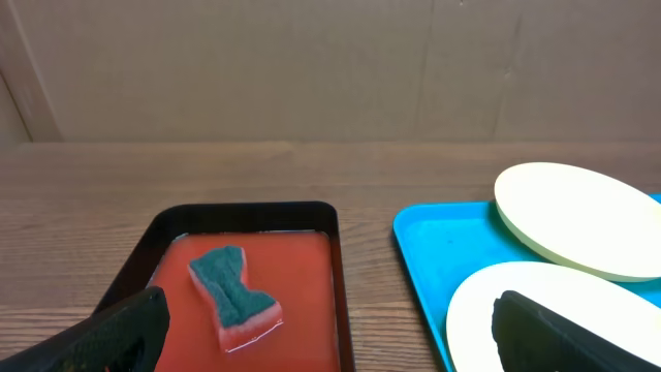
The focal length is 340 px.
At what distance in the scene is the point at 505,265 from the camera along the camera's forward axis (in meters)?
0.303

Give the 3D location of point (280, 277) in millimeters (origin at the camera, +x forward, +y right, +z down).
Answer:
(319, -49, 86)

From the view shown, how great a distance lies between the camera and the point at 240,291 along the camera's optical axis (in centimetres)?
26.7

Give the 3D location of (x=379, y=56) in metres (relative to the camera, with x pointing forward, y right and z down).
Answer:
(0.557, 0.079, -0.218)

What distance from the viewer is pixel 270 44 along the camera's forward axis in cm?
54.8

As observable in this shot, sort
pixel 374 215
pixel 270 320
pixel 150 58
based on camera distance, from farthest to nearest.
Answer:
1. pixel 150 58
2. pixel 374 215
3. pixel 270 320

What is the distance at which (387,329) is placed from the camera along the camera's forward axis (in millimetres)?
276

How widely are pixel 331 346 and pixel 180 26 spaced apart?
530 millimetres

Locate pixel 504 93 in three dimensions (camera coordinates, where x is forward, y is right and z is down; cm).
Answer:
(58.6, 30.4, -16.5)

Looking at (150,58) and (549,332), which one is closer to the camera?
(549,332)

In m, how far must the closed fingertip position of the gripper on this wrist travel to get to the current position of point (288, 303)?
0.214

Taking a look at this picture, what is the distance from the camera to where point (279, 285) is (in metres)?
0.311

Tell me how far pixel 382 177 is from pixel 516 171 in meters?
0.177

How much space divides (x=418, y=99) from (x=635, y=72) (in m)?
0.367

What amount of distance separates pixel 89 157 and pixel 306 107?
0.374 meters

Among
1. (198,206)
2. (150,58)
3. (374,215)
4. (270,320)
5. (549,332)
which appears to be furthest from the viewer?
(150,58)

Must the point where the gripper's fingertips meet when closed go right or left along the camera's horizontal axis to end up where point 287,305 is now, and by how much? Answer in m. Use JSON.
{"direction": "left", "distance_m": 0.038}

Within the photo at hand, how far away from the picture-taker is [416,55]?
0.556m

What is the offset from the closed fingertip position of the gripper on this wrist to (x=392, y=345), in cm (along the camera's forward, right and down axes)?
(16.8, 4.9, 9.1)

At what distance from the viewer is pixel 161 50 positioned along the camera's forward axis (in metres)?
0.552

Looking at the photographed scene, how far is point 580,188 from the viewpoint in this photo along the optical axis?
16.52 inches

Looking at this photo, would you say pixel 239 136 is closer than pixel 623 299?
No

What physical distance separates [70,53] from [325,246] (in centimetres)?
55.4

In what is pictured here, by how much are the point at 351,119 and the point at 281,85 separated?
5.40 inches

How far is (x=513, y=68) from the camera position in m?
0.566

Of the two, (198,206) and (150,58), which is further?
(150,58)

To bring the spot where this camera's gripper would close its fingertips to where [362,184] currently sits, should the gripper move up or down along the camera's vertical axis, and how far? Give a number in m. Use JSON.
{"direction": "up", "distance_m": 0.038}
